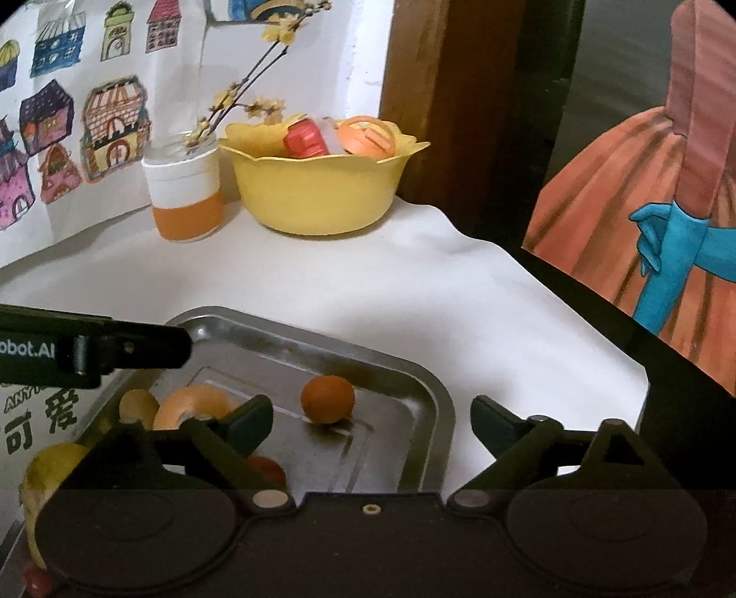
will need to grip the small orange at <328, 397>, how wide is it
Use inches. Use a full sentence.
The real width of the small orange at <328, 397> is roughly 1.2 in.
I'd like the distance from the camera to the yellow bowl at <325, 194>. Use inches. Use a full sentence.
From the viewpoint of this photo, the yellow bowl at <325, 194> is 11.3 in away.
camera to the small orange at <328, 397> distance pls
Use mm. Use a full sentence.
Relative to the camera, the small orange at <328, 397> sits at a depth of 181 mm.
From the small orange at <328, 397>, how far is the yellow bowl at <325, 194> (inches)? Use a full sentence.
Going straight from the small orange at <328, 397> to the yellow bowl at <325, 194> covers 7.3 in.
